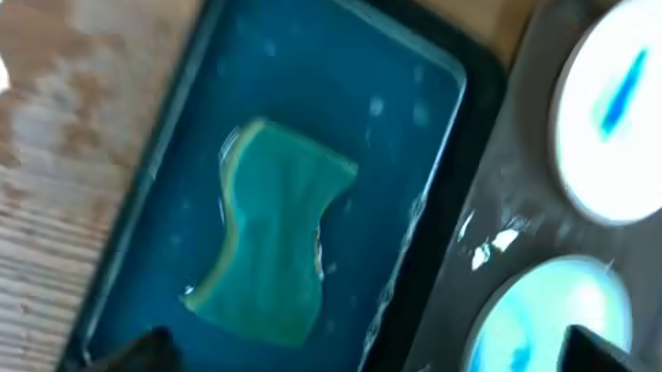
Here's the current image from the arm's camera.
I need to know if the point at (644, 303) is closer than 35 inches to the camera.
Yes.
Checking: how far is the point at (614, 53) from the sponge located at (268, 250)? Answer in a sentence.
I get 12.5 inches.
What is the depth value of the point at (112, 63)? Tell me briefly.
Depth: 9.6 inches.
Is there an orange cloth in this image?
No.
